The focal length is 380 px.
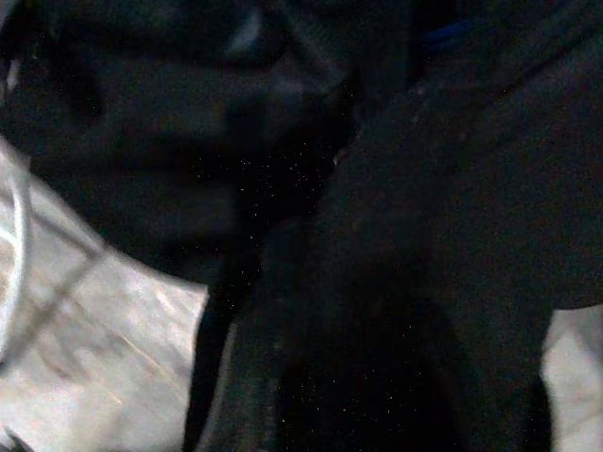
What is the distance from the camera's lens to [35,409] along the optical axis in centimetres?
68.5

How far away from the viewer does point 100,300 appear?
0.798 metres

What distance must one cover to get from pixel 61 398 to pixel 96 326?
13.6cm

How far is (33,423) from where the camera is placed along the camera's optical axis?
67.4 centimetres

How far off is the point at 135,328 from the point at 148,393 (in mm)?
132

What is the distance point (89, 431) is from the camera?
2.208 ft

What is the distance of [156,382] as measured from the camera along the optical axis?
719 mm

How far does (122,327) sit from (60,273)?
0.655 ft

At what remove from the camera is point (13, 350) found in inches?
28.83

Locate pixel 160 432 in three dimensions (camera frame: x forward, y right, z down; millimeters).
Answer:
(676, -254, 375)

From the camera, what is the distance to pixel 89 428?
67.5 centimetres

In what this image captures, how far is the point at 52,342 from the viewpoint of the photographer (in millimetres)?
748

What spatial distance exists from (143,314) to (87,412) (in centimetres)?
19.4

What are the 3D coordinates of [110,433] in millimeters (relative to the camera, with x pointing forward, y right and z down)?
(673, -341, 374)

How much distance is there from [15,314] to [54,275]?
4.01 inches

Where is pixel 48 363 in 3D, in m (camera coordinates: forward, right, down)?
(0.727, -0.488, 0.271)

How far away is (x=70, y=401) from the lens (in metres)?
0.696

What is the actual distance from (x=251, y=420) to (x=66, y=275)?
3.035 ft
